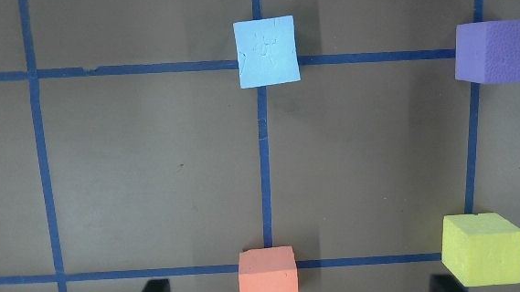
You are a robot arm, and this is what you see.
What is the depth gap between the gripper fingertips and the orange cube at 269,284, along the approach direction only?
0.274 m forward.
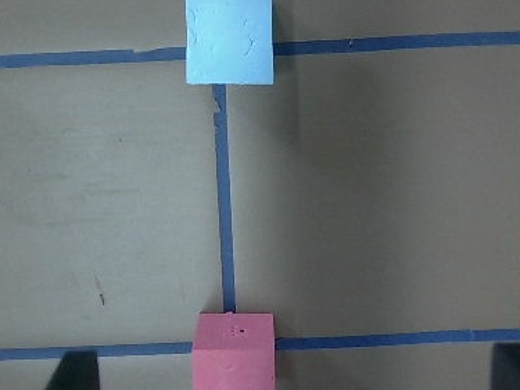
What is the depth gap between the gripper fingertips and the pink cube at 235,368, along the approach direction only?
0.303 m forward.
